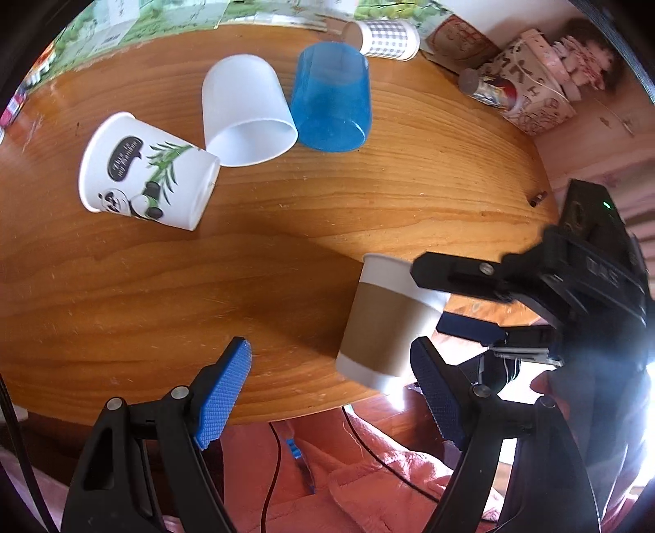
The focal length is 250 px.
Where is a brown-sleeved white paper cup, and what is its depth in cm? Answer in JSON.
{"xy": [385, 323], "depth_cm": 14.0}
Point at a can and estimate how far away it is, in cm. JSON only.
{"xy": [491, 88], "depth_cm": 26.7}
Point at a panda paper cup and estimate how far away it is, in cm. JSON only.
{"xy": [143, 172], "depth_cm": 10.3}
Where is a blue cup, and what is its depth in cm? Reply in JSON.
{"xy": [331, 98], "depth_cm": 15.5}
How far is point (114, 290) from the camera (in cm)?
13.8
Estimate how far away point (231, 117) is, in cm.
12.7
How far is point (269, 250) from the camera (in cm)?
18.2
